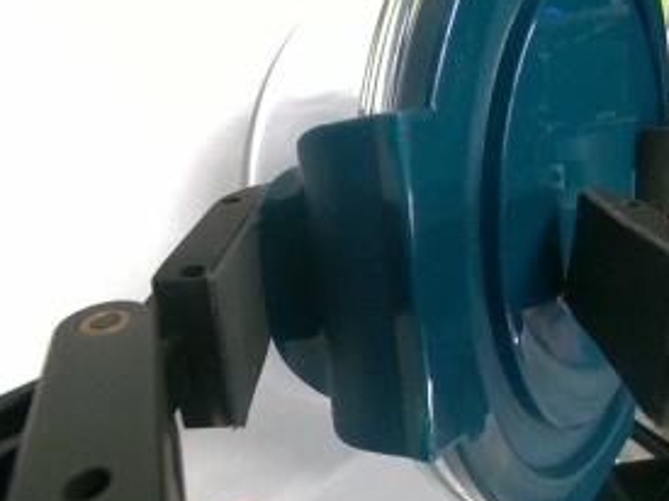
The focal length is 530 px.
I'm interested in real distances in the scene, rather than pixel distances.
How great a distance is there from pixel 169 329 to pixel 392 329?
0.03 metres

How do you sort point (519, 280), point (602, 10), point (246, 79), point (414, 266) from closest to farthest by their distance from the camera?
point (414, 266)
point (519, 280)
point (602, 10)
point (246, 79)

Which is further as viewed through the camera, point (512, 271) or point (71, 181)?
point (71, 181)

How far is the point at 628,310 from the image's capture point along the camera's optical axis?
0.09 m

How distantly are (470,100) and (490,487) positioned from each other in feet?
0.23

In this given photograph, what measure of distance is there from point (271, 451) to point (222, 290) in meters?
0.08

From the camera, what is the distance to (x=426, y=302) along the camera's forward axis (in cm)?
8.0

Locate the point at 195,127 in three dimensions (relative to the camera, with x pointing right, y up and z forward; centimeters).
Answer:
(-3.8, 3.4, 14.9)

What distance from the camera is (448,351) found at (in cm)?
8.4

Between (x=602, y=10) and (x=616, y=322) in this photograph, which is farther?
(x=602, y=10)

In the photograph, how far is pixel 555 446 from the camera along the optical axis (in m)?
0.12

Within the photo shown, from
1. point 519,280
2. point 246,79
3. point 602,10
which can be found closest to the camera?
point 519,280

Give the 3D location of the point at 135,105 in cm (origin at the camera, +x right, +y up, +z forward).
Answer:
(-5.1, 3.7, 14.0)

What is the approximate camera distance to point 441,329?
0.08m

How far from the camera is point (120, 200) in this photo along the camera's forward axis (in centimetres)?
13.3

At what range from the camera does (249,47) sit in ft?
0.54

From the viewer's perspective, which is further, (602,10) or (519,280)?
(602,10)

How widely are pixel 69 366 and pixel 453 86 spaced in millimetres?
66

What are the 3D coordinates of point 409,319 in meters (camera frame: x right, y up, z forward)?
(0.012, -0.011, 0.080)

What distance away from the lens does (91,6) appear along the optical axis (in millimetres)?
139

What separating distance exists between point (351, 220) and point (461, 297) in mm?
22

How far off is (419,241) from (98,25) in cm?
11.0

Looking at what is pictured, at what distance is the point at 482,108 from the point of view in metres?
0.09
